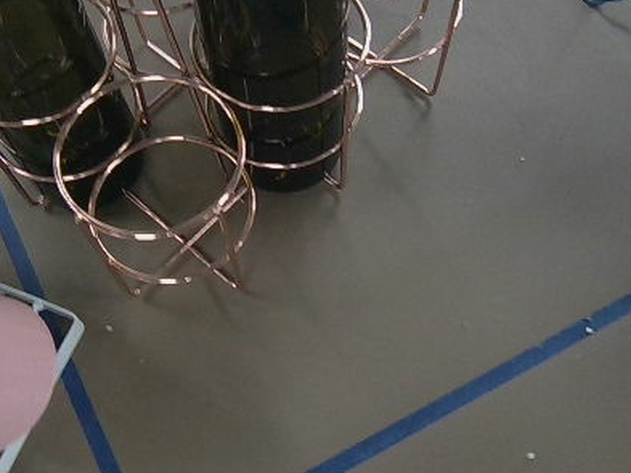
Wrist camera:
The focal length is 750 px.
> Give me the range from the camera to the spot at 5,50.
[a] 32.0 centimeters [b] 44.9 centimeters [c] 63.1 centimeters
[a] 32.0 centimeters
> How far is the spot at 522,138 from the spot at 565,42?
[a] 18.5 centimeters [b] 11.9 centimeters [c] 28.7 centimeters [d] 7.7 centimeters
[d] 7.7 centimeters
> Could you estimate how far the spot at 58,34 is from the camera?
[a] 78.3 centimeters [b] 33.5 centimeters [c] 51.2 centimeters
[b] 33.5 centimeters
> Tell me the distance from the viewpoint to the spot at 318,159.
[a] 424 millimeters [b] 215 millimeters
[a] 424 millimeters
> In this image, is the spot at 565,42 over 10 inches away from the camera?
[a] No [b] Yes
[b] Yes
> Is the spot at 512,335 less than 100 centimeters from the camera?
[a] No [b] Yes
[b] Yes
